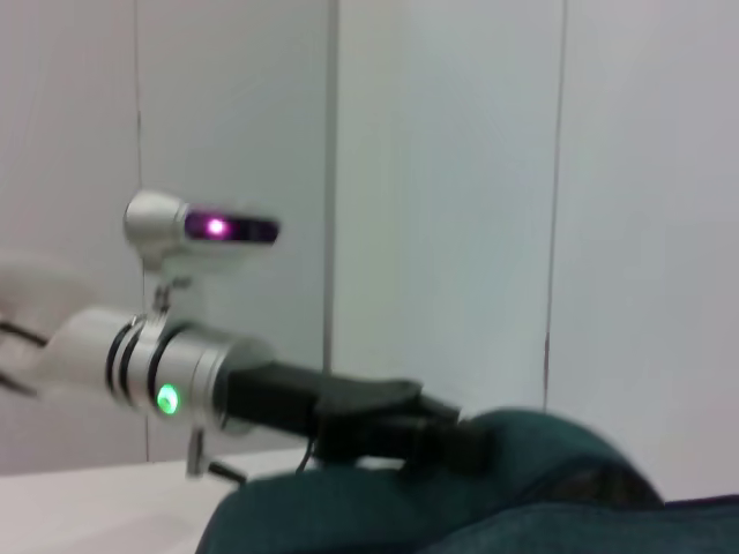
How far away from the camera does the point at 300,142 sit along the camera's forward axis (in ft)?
4.371

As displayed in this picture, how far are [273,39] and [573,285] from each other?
2.818 feet

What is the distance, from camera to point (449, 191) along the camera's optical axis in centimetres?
86.0

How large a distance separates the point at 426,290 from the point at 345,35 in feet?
1.737

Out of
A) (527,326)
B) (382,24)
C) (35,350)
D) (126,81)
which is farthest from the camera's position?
(126,81)

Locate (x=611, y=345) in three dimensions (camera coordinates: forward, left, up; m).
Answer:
(0.604, -0.201, -0.056)

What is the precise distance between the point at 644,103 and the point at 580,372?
9.51 inches

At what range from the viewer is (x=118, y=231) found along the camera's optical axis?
132.1 cm

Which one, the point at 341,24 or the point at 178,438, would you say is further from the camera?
the point at 178,438

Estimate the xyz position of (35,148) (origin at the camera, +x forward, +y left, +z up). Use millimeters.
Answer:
(1259, 610, 236)

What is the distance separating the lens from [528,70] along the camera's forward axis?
2.282 feet

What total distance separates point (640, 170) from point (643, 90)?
62 millimetres

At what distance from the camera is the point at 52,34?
121.8cm

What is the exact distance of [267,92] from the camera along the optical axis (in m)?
1.302

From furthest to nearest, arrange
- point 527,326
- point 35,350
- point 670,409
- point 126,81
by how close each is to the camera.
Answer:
point 126,81, point 527,326, point 670,409, point 35,350

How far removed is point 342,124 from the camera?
1257mm

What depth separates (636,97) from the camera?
563mm

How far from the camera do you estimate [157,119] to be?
128.2 cm

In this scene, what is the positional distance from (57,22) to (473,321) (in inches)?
36.11

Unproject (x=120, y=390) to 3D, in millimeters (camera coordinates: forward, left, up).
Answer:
(365, 133, -57)

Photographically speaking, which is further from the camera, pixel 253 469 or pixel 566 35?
pixel 253 469

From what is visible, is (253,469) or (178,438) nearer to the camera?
(253,469)

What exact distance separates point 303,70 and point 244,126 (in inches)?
5.92
